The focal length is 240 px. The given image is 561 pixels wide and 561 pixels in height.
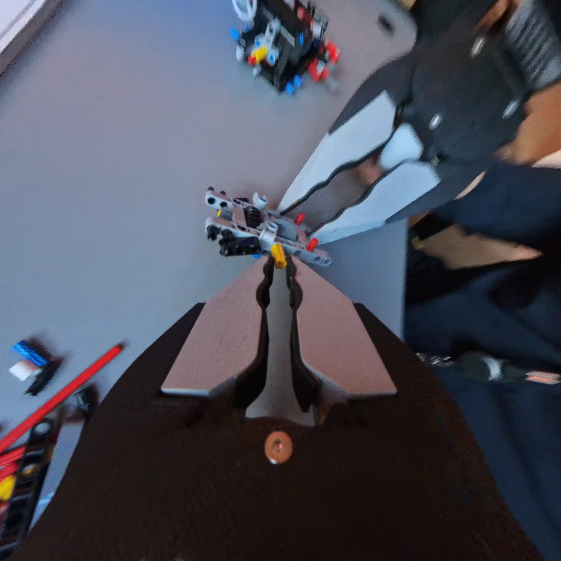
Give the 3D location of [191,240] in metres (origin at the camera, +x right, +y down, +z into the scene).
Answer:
(-0.064, -0.029, 0.170)

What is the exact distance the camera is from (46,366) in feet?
0.40

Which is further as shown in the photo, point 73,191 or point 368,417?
point 73,191

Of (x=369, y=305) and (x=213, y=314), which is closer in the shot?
(x=213, y=314)

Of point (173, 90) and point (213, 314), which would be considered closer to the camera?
point (213, 314)

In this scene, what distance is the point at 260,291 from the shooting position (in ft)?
0.34

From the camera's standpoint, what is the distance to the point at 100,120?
164 millimetres

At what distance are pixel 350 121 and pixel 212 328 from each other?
156 mm

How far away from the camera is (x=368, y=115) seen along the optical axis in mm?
154

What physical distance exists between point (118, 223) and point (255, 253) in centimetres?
9.3

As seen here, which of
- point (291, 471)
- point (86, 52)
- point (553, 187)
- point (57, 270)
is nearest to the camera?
point (291, 471)

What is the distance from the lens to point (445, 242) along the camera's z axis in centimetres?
104.1

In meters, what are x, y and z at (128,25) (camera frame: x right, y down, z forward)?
(-0.120, -0.202, 0.189)

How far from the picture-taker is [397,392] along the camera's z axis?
0.06 m

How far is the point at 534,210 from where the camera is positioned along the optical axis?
29.0cm

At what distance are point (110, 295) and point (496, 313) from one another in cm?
34.7

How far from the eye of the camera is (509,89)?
5.50 inches

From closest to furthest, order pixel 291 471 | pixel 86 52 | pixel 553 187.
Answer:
pixel 291 471 < pixel 86 52 < pixel 553 187

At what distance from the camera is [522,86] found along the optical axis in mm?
137

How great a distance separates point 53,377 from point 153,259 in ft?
0.26

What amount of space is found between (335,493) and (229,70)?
29.9 centimetres

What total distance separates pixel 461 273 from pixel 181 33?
40.2 centimetres

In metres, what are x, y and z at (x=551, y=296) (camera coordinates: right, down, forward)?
(0.264, 0.016, 0.231)
